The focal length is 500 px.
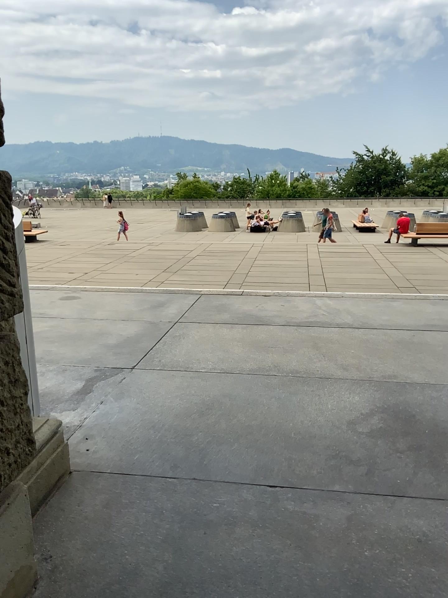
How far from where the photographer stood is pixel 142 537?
200cm

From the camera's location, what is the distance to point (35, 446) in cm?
185

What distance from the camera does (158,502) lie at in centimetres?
222

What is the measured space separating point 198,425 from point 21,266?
1641mm

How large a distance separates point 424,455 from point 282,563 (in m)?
1.11

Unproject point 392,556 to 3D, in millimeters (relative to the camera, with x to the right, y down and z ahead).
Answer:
(636, 983, 1892)

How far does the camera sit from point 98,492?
2.29 metres

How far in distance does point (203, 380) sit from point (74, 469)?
4.28ft

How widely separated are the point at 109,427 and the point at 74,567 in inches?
42.7

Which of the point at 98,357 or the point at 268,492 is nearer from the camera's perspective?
the point at 268,492

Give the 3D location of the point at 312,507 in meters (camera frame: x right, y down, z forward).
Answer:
(0.38, 0.92, 2.18)

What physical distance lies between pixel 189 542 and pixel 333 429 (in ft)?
3.88

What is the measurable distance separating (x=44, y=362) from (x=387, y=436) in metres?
2.63

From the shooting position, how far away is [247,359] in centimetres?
403

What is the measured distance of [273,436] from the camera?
2777 millimetres

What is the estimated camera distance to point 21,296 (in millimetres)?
1593

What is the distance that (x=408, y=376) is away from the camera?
3.64 meters

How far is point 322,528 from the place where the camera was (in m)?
2.05

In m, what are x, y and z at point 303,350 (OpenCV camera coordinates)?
(0.67, 0.45, 4.22)
